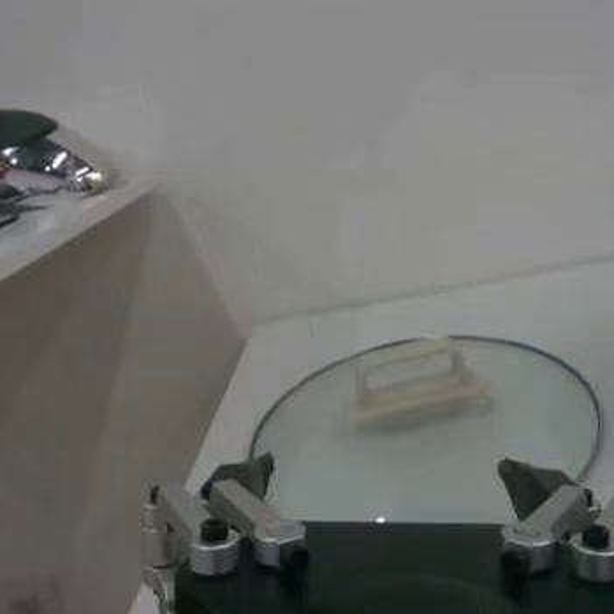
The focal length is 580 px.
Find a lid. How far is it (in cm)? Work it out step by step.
Location: (393, 430)
Edges: (257, 430), (599, 430)
Span in pixels = 599 - 257 = 342 px
Real span ~ 28.0 cm
Depth = focal length * real span / span in pixels = 580 * 28.0 / 342 = 47.5 cm
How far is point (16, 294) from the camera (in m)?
0.730
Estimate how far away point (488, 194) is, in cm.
66.9
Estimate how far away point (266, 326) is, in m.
0.718
